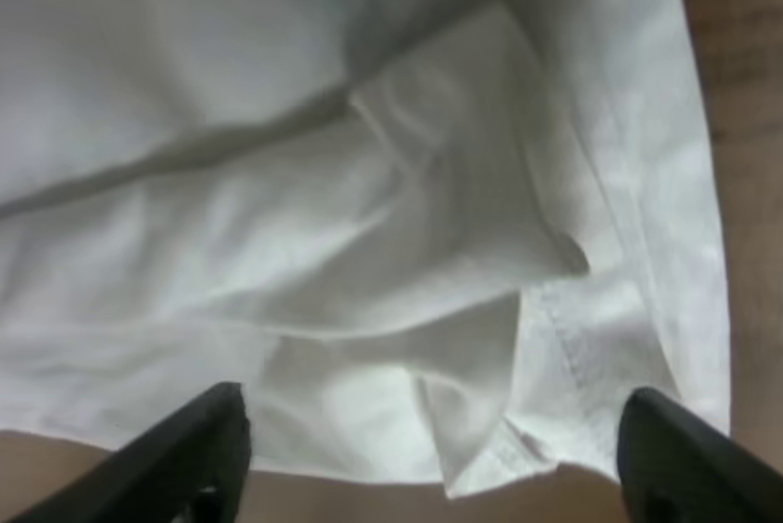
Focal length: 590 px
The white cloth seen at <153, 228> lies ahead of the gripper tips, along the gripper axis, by 4.5 centimeters.
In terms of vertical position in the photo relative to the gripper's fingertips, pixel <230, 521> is further down.
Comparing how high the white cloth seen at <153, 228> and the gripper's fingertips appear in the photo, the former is higher.
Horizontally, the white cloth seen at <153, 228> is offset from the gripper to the left.
